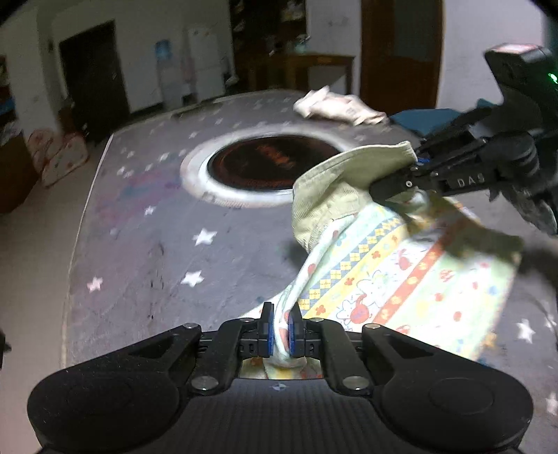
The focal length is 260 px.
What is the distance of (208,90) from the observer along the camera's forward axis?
12.223 feet

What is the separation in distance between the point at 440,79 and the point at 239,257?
2.091m

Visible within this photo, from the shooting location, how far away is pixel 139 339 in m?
0.187

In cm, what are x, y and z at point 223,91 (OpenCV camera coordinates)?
(-99.8, -268.4, 386.6)

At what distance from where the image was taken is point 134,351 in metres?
0.069

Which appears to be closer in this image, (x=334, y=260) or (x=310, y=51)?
(x=334, y=260)

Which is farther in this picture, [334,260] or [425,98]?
[425,98]

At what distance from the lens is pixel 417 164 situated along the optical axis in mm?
181

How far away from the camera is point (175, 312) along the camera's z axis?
8.17 inches

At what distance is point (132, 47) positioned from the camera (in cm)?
284.3

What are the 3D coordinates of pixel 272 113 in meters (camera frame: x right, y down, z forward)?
(-0.021, -0.353, 0.632)

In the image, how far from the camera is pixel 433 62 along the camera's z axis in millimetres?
1340

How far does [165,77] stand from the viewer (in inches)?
136.06

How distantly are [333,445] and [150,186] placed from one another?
425 mm

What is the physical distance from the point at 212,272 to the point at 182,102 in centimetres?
472.5

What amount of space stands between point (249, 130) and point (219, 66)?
13.828ft

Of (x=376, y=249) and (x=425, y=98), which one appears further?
(x=425, y=98)

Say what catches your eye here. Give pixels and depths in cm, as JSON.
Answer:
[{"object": "grey table", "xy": [146, 251], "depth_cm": 26.5}]
